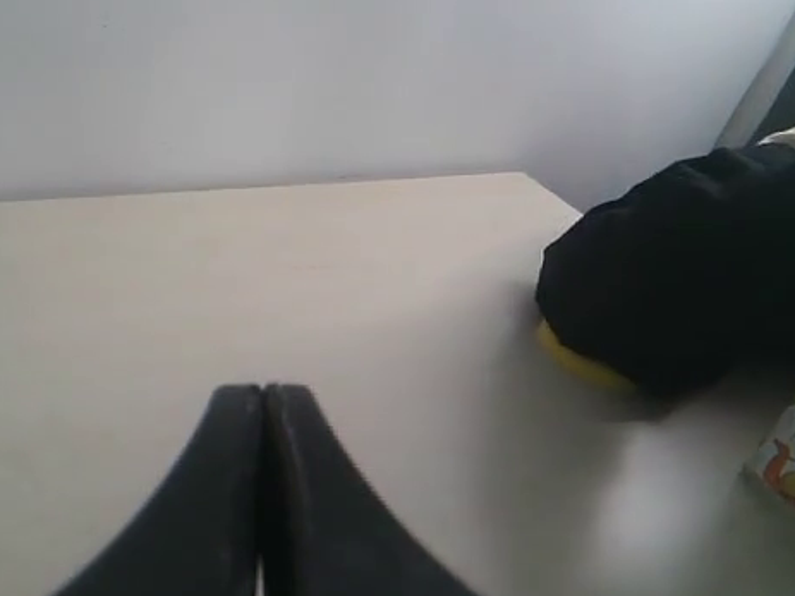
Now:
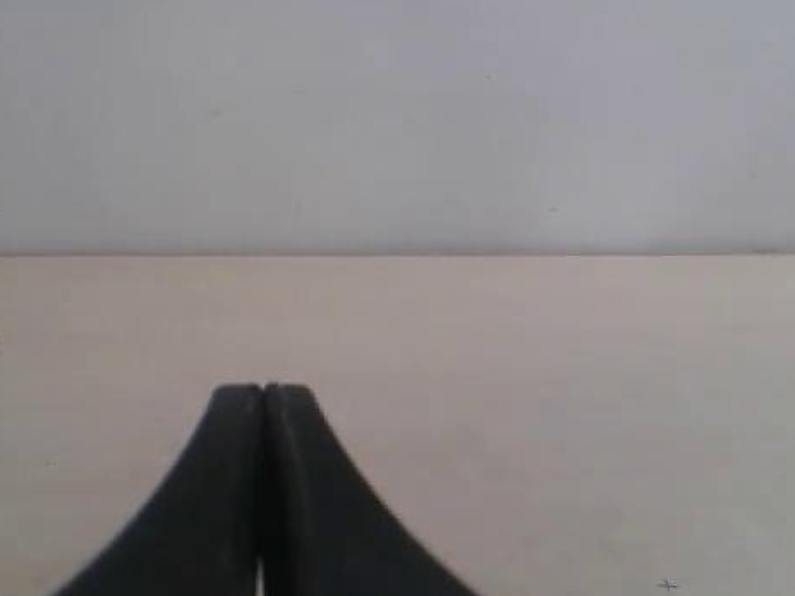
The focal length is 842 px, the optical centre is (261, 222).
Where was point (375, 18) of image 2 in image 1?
out of view
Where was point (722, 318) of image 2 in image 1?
[300, 258]
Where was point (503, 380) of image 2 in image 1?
[99, 352]
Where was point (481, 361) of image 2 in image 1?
[81, 331]
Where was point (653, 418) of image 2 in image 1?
[224, 378]
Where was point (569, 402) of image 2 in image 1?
[155, 370]
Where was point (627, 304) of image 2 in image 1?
[225, 249]
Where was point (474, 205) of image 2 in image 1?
[93, 150]
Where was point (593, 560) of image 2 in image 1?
hidden
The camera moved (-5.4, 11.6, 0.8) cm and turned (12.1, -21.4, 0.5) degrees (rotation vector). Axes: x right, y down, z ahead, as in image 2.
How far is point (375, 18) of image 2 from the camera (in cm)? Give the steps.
Match in image 1: out of view, so can't triangulate
Estimated depth ≈ 67.6 cm
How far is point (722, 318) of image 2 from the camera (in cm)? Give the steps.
Match in image 1: (300, 258)
Lens distortion: small
Corrected for the turn = (300, 258) rotated by (-12.1, 21.4, -0.5) degrees = (647, 453)
Shift in y = 453 − 318 = 135 px
Pixels from centre = 453 − 222 = 231 px
Depth = (focal length × move down − pixels from centre × move ahead) / shift = (842 × 11.6 − 231 × 0.8) / 135 = (9767.2 − 184.8) / 135 = 9582.4 / 135 = 71.0 cm
